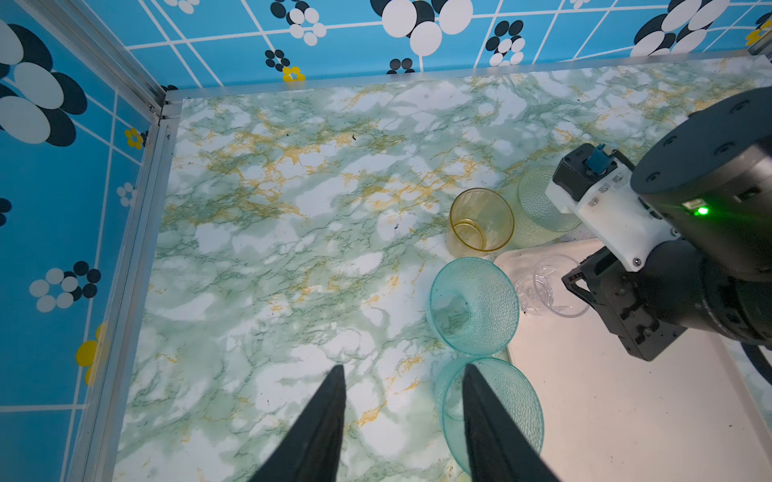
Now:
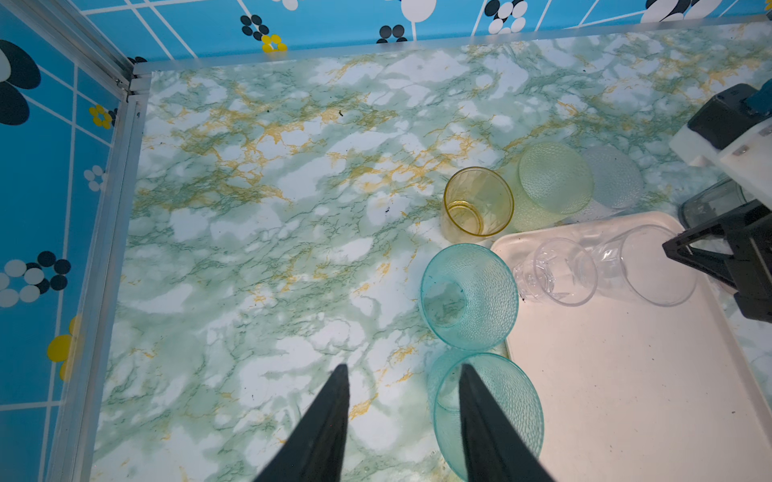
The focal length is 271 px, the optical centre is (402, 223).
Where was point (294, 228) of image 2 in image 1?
[310, 243]
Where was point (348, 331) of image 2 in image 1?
[359, 340]
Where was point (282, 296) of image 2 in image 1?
[297, 306]
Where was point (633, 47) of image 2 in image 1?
[623, 79]
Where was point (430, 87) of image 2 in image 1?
[436, 114]
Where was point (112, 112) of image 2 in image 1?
[144, 134]
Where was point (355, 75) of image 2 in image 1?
[367, 103]
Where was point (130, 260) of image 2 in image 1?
[157, 270]
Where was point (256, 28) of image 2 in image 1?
[278, 60]
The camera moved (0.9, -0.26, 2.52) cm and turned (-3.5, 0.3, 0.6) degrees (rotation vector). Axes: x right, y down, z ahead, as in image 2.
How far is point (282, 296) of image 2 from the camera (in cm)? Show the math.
In image 1: (297, 306)
Lens distortion: small
Without the rotation = (297, 306) rotated by (3.5, -0.3, -0.6) degrees = (298, 289)
Disparity in x = 298 − 282 = 16 px
Pixels from centre = 298 − 402 = -104 px
Depth = (focal length × move right − pixels from centre × move ahead) ÷ disparity = (271 × 0.9 − (-104) × 2.52) ÷ 16 = (243.9 − (-262.08)) ÷ 16 = 505.98 ÷ 16 = 31.6 cm
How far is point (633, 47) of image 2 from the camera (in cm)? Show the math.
In image 1: (623, 79)
Lens distortion: small, but non-square pixels can throw off triangulation
Estimated depth ≈ 46.4 cm
